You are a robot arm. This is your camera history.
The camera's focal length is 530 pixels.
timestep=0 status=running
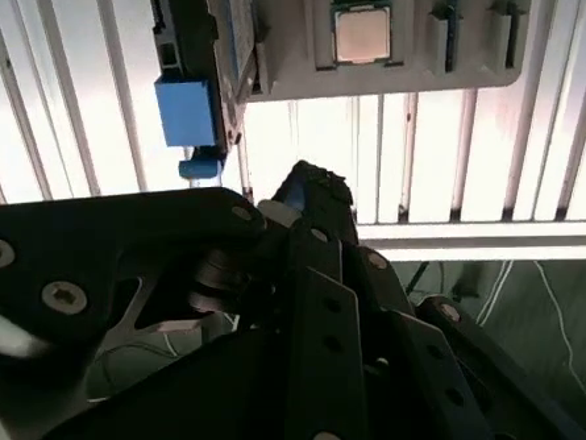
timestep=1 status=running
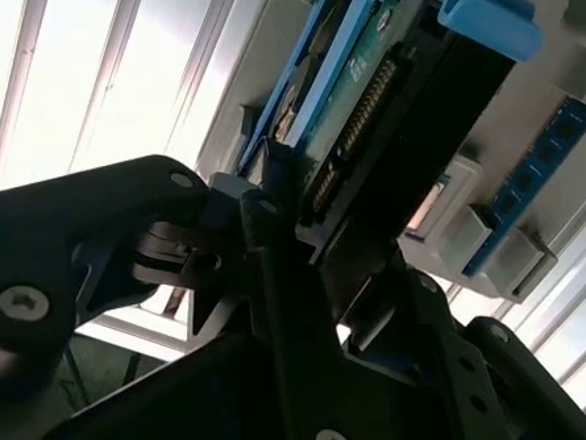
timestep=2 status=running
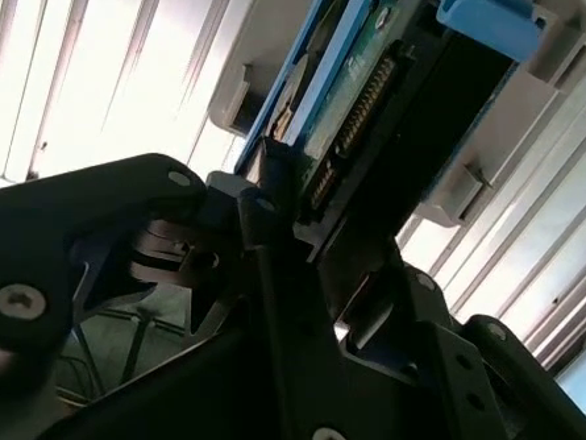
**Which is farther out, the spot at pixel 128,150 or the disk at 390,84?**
the spot at pixel 128,150

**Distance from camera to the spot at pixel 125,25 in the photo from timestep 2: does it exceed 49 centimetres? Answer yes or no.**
no

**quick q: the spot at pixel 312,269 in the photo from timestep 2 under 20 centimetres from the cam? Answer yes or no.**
yes

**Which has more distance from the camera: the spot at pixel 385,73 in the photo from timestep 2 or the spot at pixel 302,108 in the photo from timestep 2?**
the spot at pixel 302,108 in the photo from timestep 2

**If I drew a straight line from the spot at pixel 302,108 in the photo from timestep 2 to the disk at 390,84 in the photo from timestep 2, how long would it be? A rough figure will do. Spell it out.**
seven centimetres

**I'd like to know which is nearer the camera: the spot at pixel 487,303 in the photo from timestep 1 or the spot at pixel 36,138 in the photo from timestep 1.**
the spot at pixel 36,138 in the photo from timestep 1

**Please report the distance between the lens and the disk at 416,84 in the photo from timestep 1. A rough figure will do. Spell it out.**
ten centimetres

